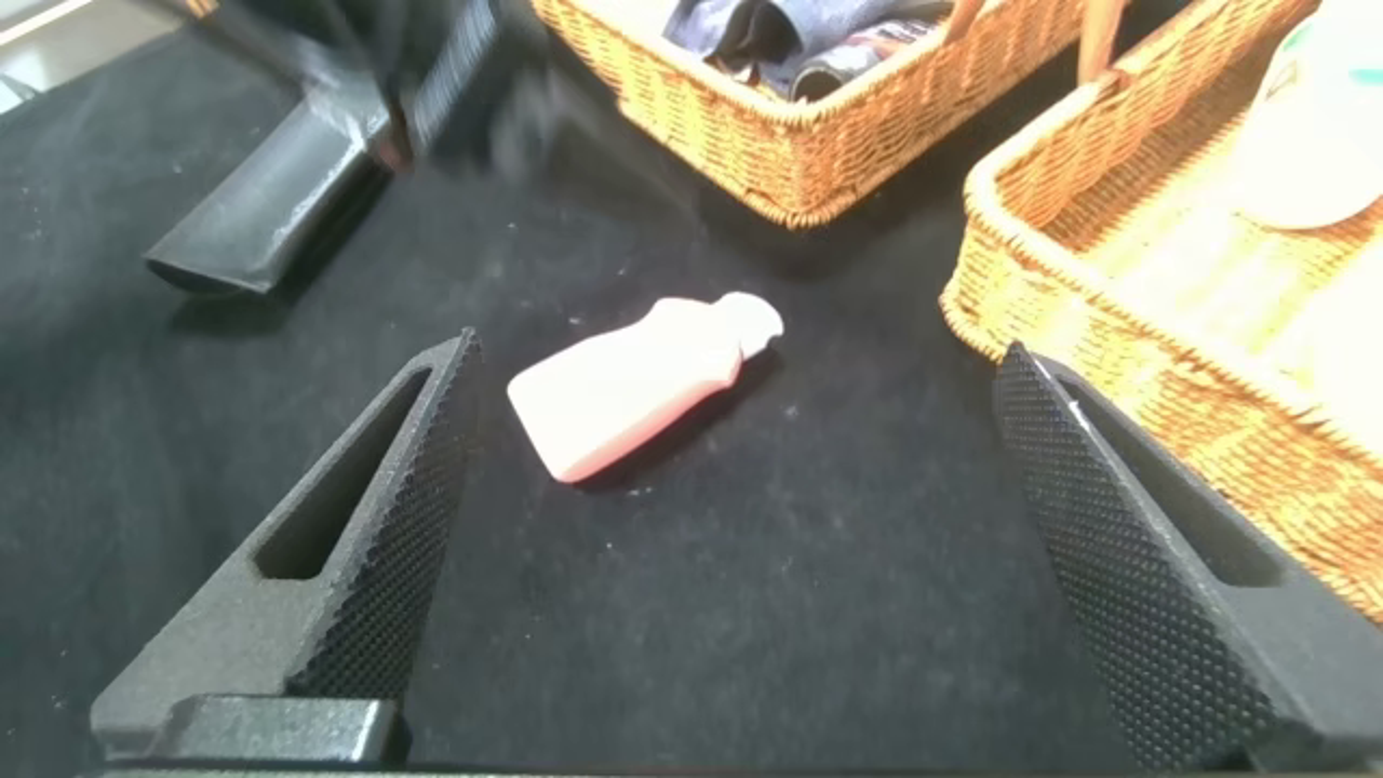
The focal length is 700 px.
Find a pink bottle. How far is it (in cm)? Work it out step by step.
Location: (597, 398)
Endpoints: (530, 438), (769, 307)
Span in the image = sqrt((769 - 530)^2 + (438 - 307)^2) = 273 px
True span ≈ 11.7 cm
Depth = focal length * true span / span in the image = 700 * 11.7 / 273 = 30.0 cm
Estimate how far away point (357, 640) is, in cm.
7.6
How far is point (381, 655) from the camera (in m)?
0.082
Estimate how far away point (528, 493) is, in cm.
29.5
